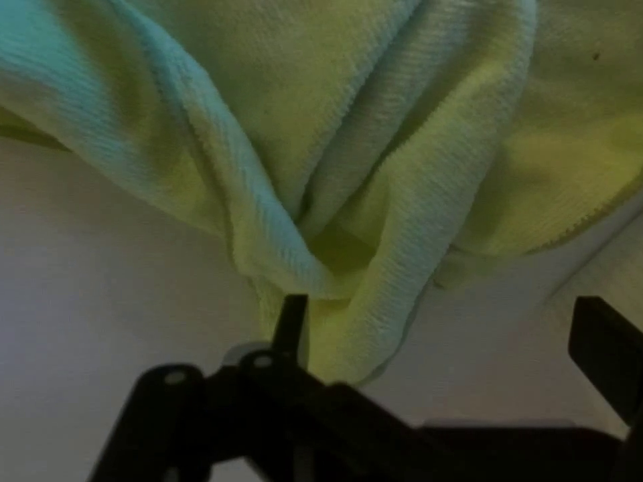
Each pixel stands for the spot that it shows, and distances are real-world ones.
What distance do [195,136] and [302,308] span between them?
70mm

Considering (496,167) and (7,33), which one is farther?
(496,167)

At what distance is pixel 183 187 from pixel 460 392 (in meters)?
0.219

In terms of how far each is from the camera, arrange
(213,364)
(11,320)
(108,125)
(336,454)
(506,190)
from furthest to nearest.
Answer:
1. (213,364)
2. (11,320)
3. (506,190)
4. (108,125)
5. (336,454)

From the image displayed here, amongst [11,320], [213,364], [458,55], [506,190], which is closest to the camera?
[458,55]

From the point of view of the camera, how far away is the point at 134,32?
0.157 meters

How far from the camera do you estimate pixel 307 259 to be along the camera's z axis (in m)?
0.184

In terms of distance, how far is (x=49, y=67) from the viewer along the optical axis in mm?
152

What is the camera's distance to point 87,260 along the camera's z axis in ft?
0.740

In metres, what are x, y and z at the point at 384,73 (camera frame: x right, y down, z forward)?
(0.019, -0.050, 0.146)

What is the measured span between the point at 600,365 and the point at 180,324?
0.626 ft

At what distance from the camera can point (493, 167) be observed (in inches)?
7.52

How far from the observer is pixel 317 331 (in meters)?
0.205

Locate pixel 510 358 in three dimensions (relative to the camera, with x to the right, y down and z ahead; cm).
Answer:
(11.5, 7.1, 29.2)

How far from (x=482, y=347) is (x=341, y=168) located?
17.2 cm

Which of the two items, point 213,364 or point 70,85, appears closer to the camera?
point 70,85

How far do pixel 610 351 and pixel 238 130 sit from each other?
0.131 metres

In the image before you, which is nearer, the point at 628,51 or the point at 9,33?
the point at 9,33

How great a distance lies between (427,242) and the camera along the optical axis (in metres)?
0.166

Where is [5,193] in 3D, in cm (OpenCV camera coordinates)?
(-12.6, -1.9, 20.4)

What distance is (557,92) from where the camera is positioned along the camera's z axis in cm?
18.6

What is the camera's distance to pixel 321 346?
0.662 ft

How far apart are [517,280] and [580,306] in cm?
10.7
